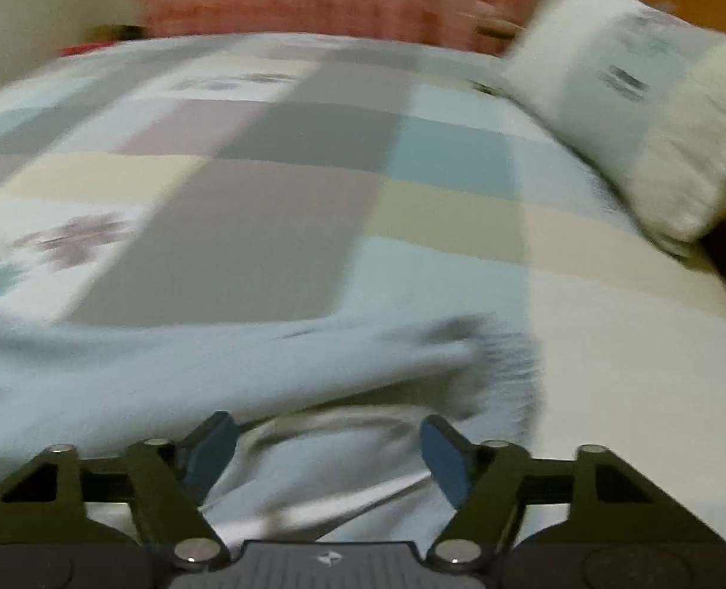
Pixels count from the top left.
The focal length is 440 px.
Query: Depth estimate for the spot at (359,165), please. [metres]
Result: 0.555
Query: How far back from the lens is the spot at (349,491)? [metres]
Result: 0.218
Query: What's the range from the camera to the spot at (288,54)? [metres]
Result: 1.038
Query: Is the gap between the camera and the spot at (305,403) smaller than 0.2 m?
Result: Nope
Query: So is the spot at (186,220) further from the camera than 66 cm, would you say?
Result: Nope
